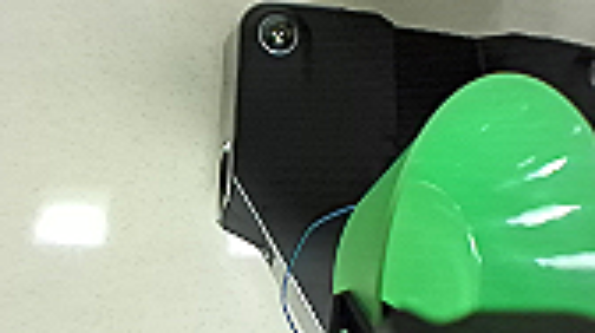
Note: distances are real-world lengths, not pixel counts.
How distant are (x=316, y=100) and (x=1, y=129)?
26.36 inches

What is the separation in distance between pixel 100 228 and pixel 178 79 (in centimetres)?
36.1

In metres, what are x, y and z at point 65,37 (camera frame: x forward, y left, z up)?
(0.676, 0.488, 0.273)

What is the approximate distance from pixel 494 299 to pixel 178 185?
644 mm

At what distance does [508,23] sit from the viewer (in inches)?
33.29

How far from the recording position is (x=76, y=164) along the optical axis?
67.8 cm

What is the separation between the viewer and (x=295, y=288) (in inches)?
15.41

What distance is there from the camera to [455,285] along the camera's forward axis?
192 millimetres

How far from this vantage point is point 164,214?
70.7cm

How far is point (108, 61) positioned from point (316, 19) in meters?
0.49

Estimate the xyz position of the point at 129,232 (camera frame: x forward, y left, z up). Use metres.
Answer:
(0.696, 0.364, -0.142)

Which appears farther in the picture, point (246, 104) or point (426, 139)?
point (246, 104)

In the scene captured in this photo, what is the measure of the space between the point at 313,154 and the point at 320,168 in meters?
0.02

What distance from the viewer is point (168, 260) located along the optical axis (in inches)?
27.99

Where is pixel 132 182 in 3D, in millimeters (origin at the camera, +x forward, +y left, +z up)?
(694, 355, -34)

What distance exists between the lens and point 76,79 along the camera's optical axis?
678mm

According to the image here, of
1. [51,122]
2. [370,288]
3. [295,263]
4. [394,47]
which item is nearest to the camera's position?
[370,288]

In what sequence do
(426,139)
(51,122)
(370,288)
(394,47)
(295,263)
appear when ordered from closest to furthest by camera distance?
(370,288) < (426,139) < (295,263) < (394,47) < (51,122)

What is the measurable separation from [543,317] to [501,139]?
12.2cm

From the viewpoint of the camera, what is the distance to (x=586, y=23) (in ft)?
2.92

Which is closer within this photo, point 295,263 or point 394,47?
point 295,263

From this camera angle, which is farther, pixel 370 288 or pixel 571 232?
pixel 571 232

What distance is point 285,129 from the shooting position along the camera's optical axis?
422mm
